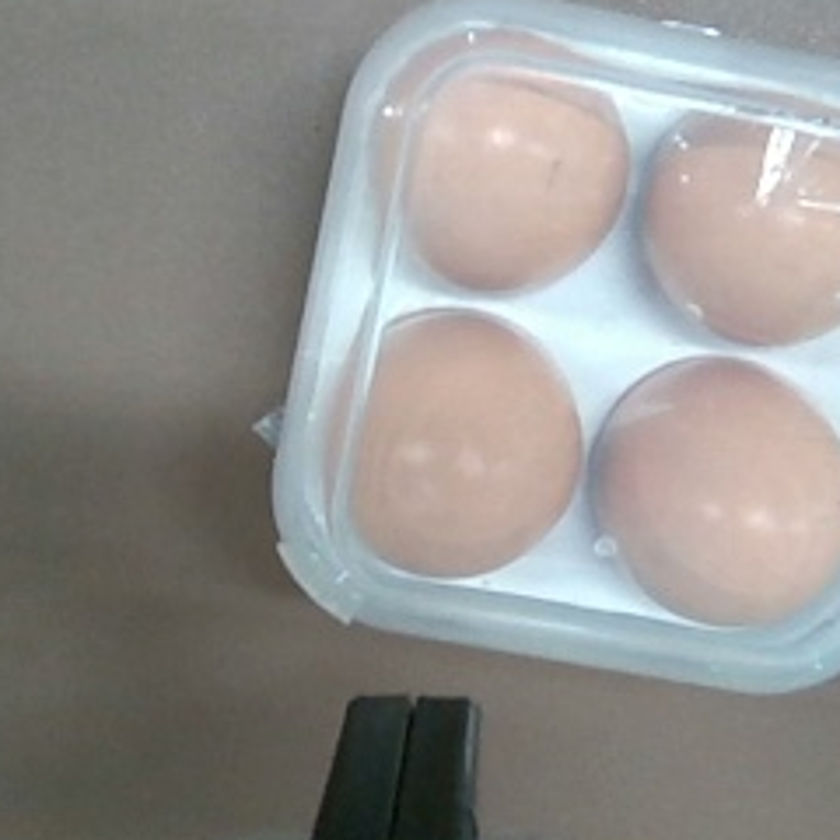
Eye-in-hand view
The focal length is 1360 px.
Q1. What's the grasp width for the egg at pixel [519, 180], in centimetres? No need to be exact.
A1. 3 centimetres wide.

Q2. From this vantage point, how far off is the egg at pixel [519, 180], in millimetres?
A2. Around 205 millimetres.

